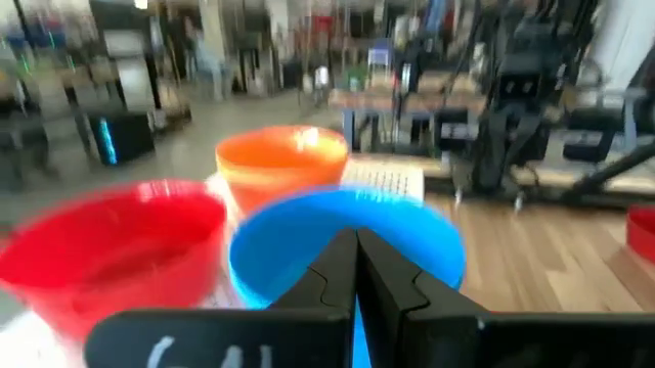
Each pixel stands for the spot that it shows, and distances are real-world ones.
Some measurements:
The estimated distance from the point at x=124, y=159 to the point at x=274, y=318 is 3.47 m.
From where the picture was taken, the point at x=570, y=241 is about 0.52 m away.
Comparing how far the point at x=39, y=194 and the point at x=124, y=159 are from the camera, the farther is the point at x=124, y=159.
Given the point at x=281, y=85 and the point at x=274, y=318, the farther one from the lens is the point at x=281, y=85.
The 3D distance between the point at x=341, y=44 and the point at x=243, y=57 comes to 1.47 m.
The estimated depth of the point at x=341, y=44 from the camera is 4.51 m.
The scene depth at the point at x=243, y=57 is 4.84 m.
